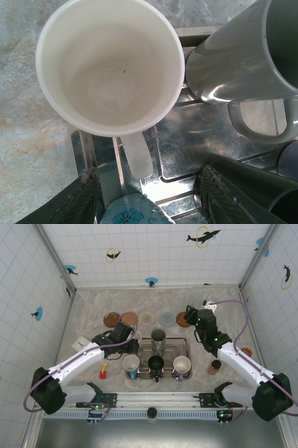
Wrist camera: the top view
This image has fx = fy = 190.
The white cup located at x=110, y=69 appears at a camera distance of 19.0 centimetres.
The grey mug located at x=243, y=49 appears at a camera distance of 13.1 centimetres.
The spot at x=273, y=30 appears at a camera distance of 15.6 centimetres.
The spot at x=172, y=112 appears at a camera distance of 22.0 centimetres.
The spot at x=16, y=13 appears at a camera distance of 18.2 centimetres.
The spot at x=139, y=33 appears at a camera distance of 13.1 centimetres.
